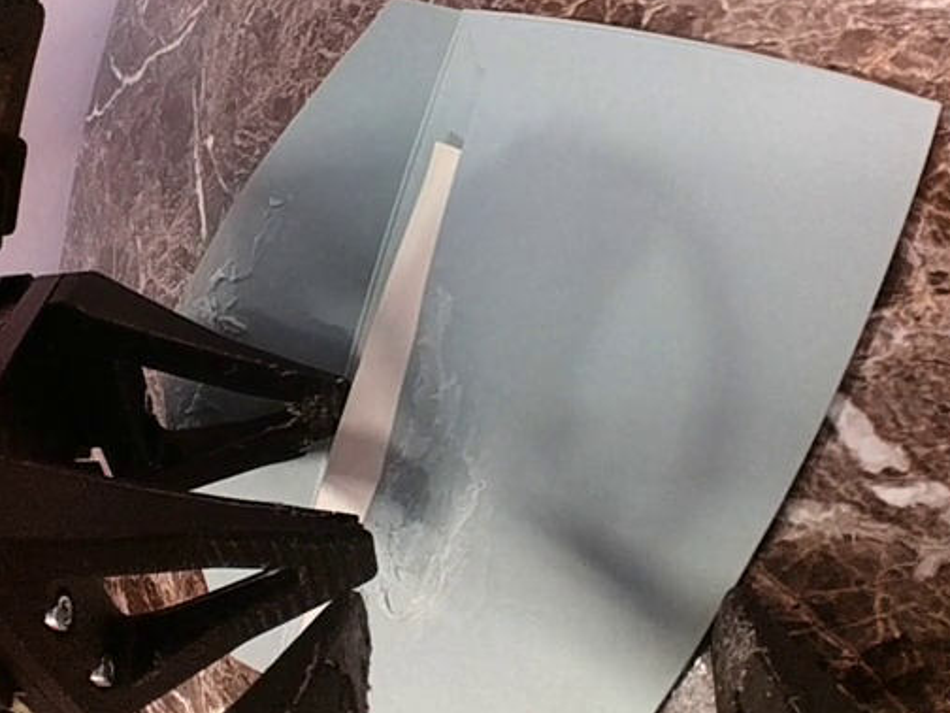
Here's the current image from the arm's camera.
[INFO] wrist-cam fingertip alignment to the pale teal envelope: right by 0.023 m, up by 0.053 m
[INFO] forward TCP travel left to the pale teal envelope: 0.040 m
